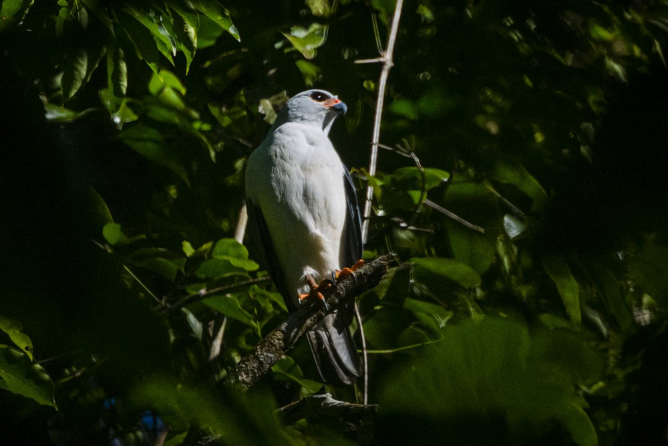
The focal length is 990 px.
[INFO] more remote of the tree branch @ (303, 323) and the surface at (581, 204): tree branch @ (303, 323)
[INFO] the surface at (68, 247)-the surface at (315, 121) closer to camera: surface at (68, 247)
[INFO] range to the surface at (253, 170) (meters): 1.5
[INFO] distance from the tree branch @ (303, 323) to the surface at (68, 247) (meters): 0.6
